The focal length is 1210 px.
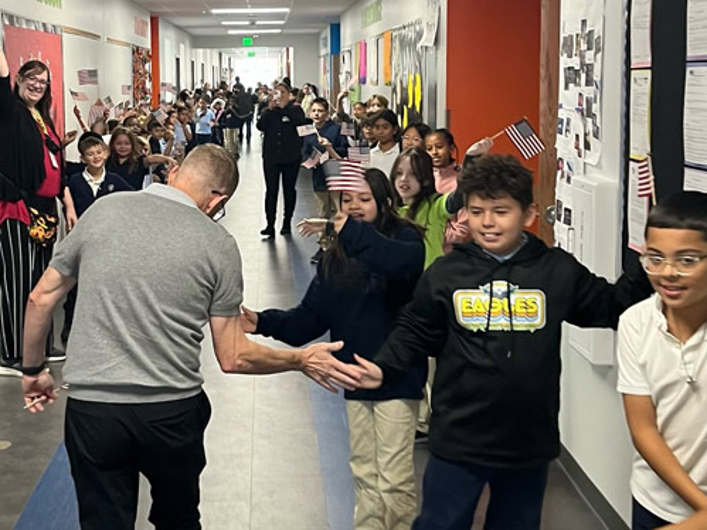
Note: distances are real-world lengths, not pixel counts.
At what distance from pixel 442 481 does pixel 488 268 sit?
1.97 feet

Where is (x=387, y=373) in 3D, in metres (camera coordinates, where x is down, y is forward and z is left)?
(0.31, 3.49, -0.10)

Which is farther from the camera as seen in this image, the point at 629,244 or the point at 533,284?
the point at 629,244

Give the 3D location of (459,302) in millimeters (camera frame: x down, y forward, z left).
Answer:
(102, 3305, -290)

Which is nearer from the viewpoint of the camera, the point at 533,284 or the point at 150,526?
the point at 533,284

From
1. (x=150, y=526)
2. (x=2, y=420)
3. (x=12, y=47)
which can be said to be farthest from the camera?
(x=12, y=47)

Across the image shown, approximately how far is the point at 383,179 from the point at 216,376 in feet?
12.1

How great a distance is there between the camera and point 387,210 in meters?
4.30

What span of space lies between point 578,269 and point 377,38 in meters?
13.8

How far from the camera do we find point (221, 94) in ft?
94.4

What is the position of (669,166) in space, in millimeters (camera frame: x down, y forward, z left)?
(-322, 3953, -1033)

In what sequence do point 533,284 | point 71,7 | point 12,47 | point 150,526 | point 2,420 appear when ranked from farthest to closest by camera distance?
point 71,7 → point 12,47 → point 2,420 → point 150,526 → point 533,284

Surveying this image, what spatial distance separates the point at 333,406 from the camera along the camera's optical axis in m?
6.98

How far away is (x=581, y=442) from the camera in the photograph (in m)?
5.37

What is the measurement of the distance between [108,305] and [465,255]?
1.06m

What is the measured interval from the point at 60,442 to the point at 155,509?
2480 millimetres

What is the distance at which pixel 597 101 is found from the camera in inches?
194

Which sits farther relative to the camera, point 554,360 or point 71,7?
point 71,7

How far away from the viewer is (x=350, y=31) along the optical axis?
23407 millimetres

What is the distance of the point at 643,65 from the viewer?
14.0 ft

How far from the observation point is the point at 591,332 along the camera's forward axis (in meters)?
4.86

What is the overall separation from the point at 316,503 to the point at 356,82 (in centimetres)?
1566

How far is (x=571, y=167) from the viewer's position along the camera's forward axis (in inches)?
212
